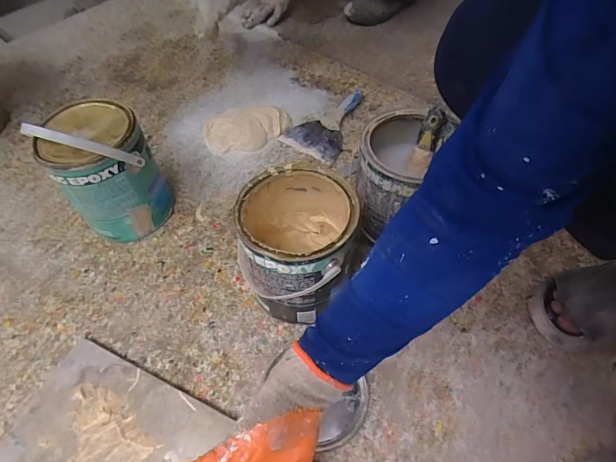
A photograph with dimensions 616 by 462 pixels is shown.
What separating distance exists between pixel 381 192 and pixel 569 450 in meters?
0.414

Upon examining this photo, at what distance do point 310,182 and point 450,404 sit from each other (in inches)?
14.62

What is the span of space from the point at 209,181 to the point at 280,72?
422 millimetres

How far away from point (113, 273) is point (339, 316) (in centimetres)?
49.8

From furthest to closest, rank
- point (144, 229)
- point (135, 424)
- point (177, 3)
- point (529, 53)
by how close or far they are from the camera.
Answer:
point (177, 3), point (144, 229), point (135, 424), point (529, 53)

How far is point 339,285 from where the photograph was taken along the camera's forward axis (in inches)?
21.09

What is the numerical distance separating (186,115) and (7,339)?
602 millimetres

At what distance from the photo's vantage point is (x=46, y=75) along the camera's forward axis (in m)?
1.101

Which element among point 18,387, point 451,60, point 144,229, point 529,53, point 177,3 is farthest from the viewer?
point 177,3

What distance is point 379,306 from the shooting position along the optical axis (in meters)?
0.334

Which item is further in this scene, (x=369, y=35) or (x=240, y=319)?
(x=369, y=35)

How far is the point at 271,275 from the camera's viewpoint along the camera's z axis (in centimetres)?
49.1

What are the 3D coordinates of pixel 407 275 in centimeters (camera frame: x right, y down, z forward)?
(8.5, 3.8, 32.5)

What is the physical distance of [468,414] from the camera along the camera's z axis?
0.522 m

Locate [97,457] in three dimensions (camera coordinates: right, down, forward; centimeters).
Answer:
(-27.6, 29.7, 48.6)

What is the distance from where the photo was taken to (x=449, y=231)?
0.312m

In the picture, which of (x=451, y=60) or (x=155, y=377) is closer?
(x=451, y=60)

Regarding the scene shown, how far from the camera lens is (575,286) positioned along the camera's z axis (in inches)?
23.00

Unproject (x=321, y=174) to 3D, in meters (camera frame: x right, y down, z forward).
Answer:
(0.019, -0.079, 0.541)

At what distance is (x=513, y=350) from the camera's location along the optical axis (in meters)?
0.574

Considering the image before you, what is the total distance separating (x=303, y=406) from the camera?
353mm

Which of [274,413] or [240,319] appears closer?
[274,413]

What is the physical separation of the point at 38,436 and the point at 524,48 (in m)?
0.696
